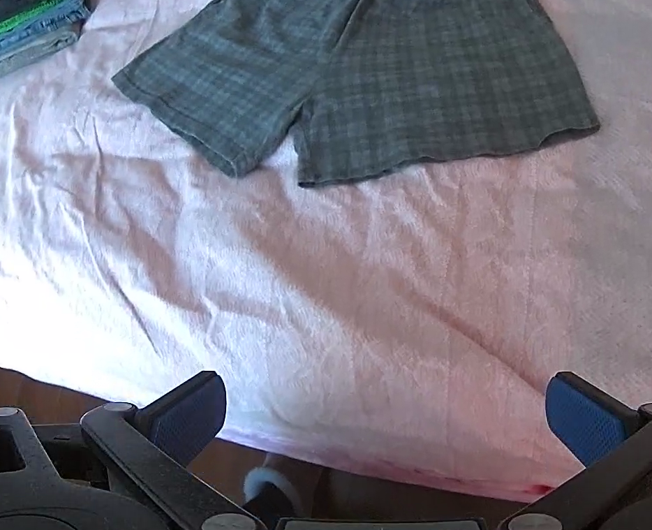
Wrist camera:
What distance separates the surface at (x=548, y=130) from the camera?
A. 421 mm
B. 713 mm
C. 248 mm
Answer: A
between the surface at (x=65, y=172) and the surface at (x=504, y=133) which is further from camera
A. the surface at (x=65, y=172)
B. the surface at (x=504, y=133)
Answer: A
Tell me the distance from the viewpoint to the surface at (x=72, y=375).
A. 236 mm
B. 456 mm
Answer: B
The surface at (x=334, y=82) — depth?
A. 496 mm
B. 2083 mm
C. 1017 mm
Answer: A
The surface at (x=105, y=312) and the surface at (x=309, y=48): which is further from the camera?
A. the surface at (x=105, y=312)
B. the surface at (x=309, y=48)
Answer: B
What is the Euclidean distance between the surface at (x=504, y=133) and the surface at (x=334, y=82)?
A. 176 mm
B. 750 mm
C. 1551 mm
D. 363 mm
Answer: A
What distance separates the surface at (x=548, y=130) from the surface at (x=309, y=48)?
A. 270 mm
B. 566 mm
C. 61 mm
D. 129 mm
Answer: A
